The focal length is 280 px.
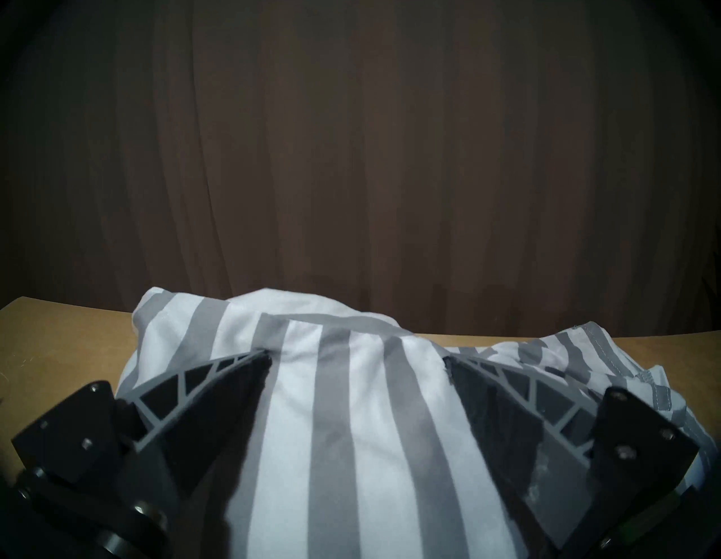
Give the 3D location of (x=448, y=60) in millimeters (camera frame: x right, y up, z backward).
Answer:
(202, 476, -536)

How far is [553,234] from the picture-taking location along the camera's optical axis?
64.7 centimetres

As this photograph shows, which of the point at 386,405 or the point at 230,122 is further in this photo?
the point at 230,122

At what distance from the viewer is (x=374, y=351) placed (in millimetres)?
122

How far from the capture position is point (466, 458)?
8.7cm

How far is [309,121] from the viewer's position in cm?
65.3

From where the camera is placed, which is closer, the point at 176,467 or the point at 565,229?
the point at 176,467

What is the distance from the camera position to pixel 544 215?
63.3 centimetres

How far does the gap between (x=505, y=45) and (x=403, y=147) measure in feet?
1.062

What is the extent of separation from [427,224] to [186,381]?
697mm

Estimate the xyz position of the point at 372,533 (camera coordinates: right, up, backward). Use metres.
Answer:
(0.005, -0.071, -0.066)

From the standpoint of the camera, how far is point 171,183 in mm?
786

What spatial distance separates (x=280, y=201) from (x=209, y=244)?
300 mm

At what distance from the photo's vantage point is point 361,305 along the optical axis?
857 mm

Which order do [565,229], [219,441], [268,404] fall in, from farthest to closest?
[565,229]
[268,404]
[219,441]

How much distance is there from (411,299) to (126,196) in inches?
40.09

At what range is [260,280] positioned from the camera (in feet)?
2.896

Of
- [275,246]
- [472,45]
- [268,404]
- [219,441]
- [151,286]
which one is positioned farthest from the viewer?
[151,286]

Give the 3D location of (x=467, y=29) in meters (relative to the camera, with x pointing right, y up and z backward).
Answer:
(0.242, 0.539, -0.496)

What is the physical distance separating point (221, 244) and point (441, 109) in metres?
0.729

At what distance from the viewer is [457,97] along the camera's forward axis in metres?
0.565

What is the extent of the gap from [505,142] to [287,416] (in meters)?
0.710

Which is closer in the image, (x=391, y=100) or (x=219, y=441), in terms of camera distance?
(x=219, y=441)
